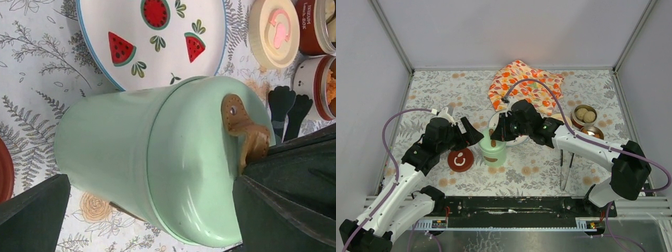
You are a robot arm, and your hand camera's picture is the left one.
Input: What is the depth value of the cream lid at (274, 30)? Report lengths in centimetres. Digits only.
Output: 48.0
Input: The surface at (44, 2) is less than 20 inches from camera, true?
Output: yes
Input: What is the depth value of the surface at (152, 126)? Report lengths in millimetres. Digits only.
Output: 181
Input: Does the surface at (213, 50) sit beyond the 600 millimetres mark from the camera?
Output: no
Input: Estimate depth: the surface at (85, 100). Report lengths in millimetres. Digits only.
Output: 274
